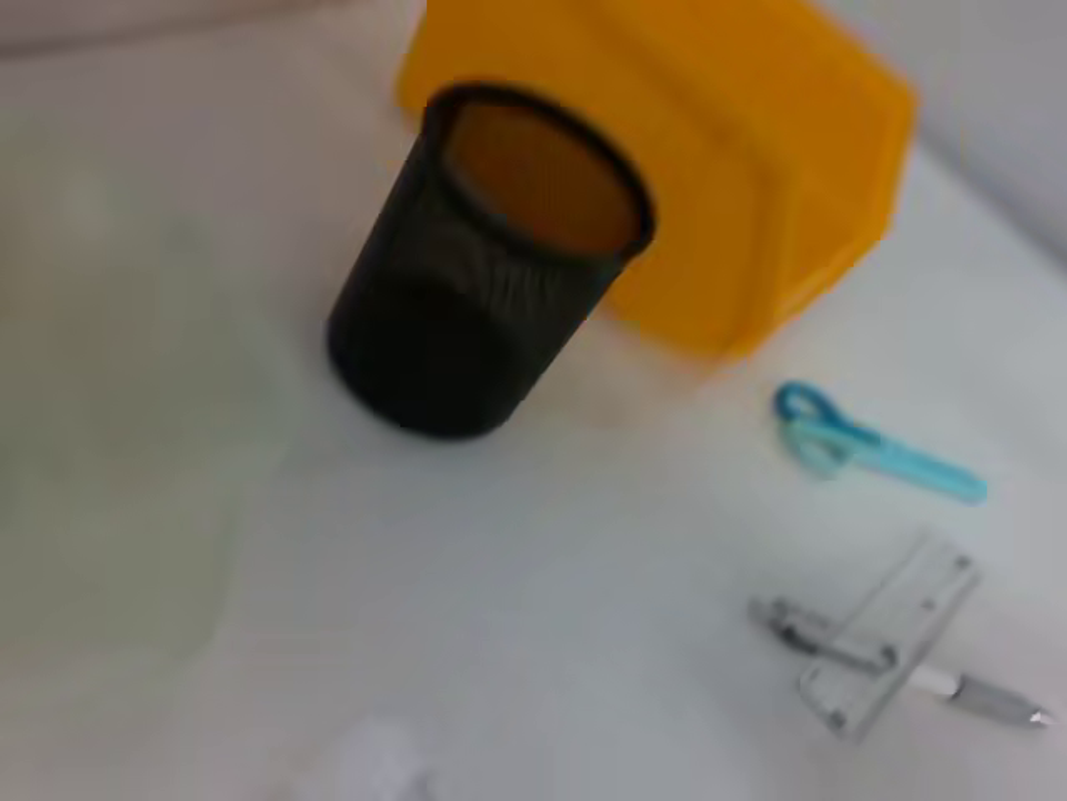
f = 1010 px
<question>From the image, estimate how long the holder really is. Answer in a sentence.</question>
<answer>At full length, the holder measures close to 12.4 cm.</answer>
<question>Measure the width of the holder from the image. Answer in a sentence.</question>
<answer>The holder is approximately 7.8 cm in width.</answer>
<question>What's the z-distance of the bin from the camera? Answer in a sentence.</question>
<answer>The bin has a depth from the camera of 38.4 cm.</answer>
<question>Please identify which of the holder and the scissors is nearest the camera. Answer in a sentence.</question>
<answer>Comparing how far the holder and the scissors are from the camera, the nearer is the holder.</answer>
